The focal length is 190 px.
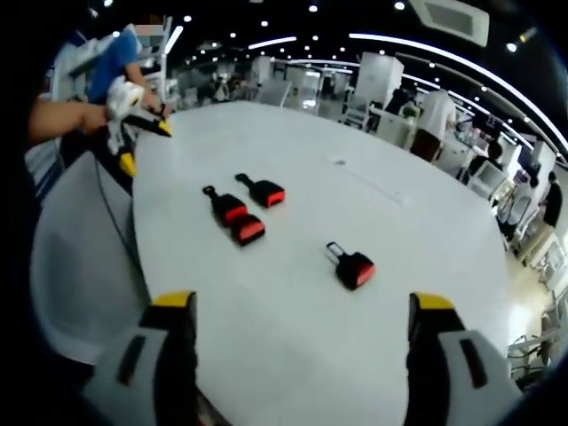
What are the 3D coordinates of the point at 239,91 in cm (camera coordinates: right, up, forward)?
(-144.1, 337.8, 420.4)

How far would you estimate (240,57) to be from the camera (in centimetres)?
379.4

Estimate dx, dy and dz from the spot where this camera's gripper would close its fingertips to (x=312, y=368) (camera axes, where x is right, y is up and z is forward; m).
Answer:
(0.021, -0.123, 0.044)

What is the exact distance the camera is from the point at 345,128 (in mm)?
1087

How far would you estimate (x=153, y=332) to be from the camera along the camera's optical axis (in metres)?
0.06

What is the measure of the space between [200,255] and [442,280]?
46.7cm

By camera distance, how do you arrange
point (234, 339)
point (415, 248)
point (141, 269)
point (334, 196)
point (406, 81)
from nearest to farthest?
1. point (234, 339)
2. point (141, 269)
3. point (415, 248)
4. point (334, 196)
5. point (406, 81)

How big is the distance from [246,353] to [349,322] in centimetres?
14.3

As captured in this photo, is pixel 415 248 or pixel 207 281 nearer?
pixel 207 281

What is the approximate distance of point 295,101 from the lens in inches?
177.03

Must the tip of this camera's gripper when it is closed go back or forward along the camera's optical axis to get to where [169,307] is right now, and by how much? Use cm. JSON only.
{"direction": "back", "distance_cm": 3.9}

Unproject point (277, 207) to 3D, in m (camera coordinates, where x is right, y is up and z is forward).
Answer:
(-0.030, 0.017, 0.395)

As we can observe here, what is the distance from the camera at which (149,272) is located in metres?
0.23

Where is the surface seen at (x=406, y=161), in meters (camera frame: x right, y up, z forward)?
(0.571, 0.264, 0.781)

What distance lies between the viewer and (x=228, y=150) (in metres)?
0.61

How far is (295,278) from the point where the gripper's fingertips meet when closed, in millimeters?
149

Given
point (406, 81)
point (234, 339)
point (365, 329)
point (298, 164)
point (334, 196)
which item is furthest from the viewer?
point (406, 81)

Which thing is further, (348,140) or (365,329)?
(348,140)

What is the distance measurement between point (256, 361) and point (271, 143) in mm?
691

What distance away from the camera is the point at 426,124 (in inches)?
69.14

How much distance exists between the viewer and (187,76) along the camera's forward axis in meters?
3.44

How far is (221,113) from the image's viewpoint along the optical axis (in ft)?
3.80

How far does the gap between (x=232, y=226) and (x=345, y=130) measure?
39.82 inches

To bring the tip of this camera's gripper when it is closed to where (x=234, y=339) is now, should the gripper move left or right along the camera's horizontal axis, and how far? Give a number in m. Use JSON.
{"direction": "left", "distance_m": 0.075}

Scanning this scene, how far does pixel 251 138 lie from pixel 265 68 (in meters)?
5.33

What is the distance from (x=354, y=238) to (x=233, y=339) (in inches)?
10.79

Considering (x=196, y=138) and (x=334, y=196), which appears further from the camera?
(x=196, y=138)
